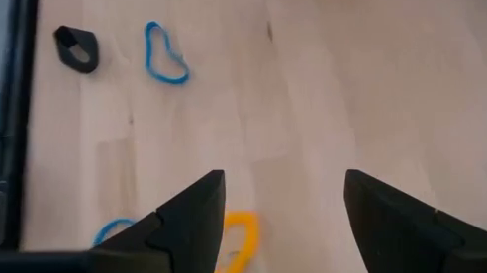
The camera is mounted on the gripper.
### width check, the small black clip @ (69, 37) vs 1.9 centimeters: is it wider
yes

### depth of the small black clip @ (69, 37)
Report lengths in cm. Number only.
30.0

